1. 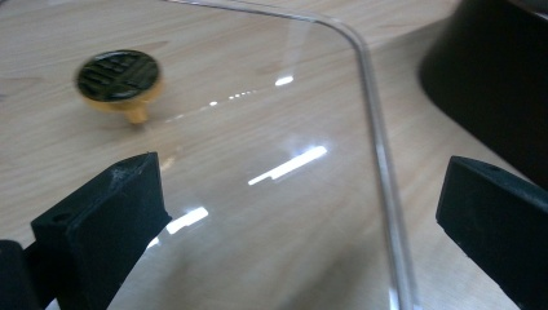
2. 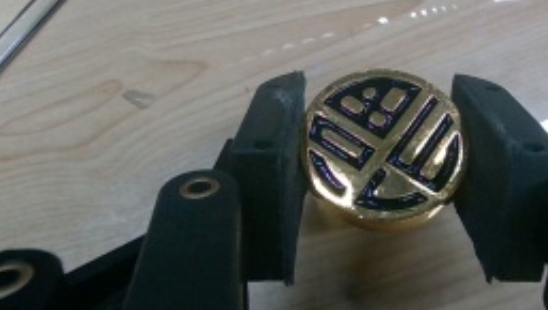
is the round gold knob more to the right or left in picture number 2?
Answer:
right
